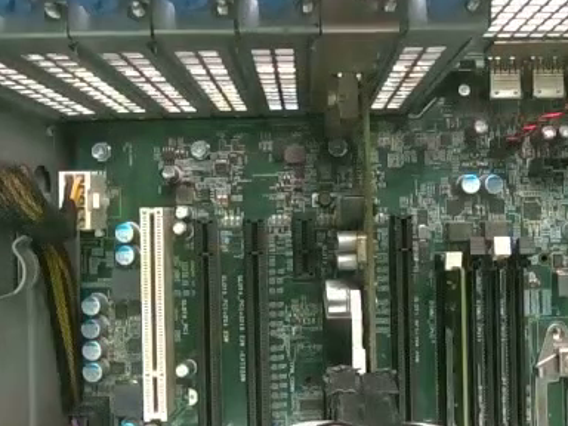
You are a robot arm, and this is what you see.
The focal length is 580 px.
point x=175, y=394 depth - 9.7 inches
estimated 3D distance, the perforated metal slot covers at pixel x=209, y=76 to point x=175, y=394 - 5.3 inches
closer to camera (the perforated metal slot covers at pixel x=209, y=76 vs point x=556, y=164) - the perforated metal slot covers at pixel x=209, y=76
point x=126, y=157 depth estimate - 10.0 inches
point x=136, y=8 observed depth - 5.6 inches
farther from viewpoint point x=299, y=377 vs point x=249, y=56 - point x=299, y=377
